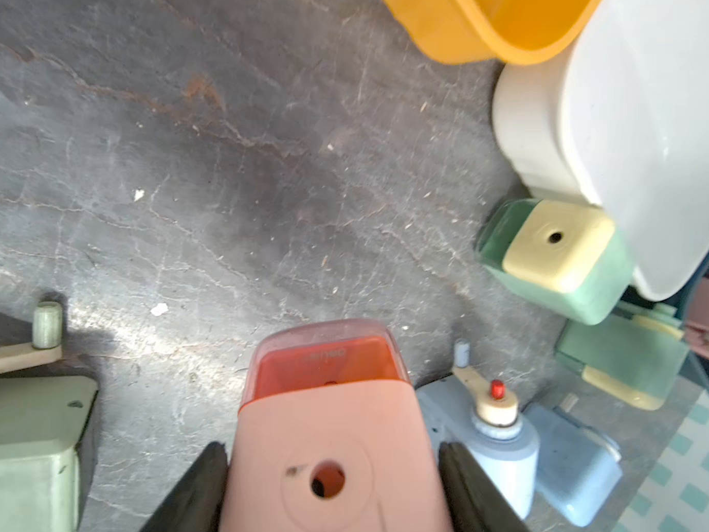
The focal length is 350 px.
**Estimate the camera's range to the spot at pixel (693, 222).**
328 mm

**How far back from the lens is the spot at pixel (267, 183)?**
194 mm

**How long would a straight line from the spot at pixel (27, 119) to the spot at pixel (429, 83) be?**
213 mm

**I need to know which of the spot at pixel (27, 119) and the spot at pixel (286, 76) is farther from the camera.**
The spot at pixel (286, 76)

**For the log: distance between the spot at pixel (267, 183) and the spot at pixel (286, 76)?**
54 mm

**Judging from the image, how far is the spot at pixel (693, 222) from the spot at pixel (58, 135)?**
470 mm

